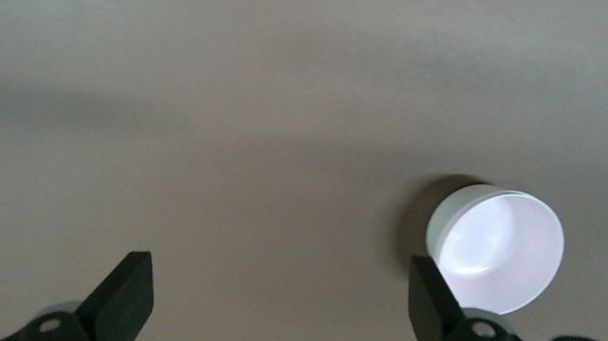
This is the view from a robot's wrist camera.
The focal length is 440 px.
Q: Work out how far the gripper fingertips are from the pale whitish bowl at [498, 246].
[a] 25.3 inches
[b] 52.5 inches
[c] 12.2 inches
A: c
